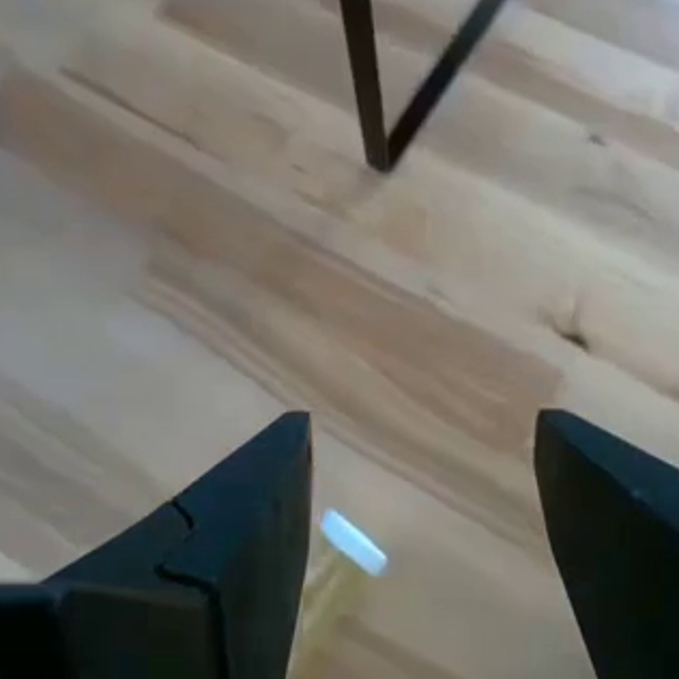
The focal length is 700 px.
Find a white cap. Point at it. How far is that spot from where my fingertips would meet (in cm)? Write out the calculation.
Where the fingertips would meet: pixel (435, 437), depth ≈ 10.9 cm
White cap: pixel (342, 533), depth ≈ 25.2 cm
Forward = object depth − fingertip depth = 25.2 − 10.9 = 14.3 cm
Right of the fingertips ≈ -2.0 cm
Down from the fingertips ≈ 5.9 cm
Straight-line distance = √(forward² + right² + down²) = √(14.3² + (-2.0)² + 5.9²) = 15.6 cm
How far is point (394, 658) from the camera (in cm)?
23.8
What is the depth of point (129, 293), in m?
0.29
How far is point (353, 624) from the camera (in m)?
0.24
